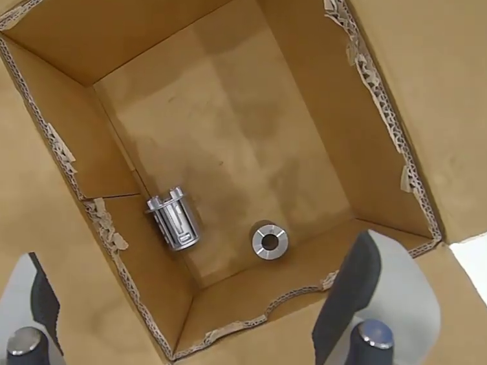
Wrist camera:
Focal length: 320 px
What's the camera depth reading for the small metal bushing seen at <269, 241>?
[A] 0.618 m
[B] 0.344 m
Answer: B
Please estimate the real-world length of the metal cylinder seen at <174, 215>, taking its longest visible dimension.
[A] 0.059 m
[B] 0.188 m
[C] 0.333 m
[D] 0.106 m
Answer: A
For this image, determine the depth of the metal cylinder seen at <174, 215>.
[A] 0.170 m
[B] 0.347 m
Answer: B
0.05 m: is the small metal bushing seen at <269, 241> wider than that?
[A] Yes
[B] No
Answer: B
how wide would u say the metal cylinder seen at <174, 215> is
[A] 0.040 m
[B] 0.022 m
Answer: A
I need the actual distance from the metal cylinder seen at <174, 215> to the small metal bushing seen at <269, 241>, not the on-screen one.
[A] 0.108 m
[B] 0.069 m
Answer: A
